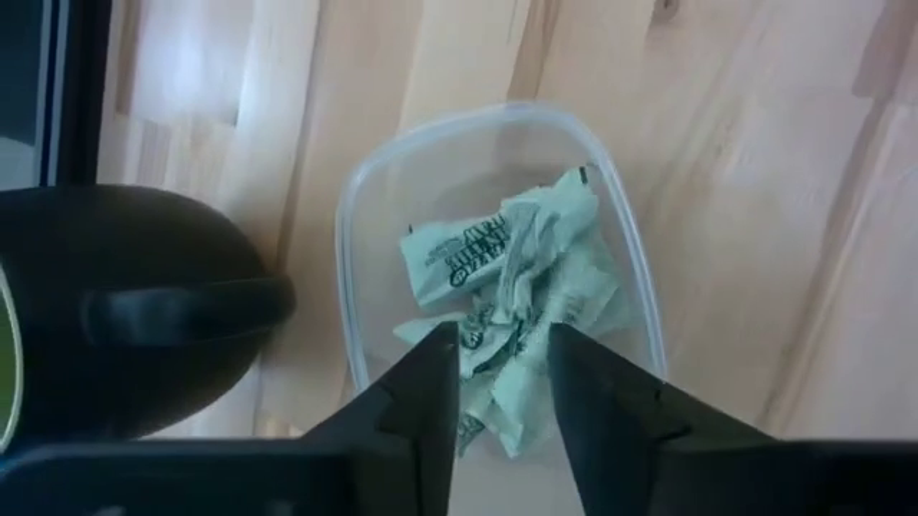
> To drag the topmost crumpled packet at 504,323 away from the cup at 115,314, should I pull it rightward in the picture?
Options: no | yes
yes
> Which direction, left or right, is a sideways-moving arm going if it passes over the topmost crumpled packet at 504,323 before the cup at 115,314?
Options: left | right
left
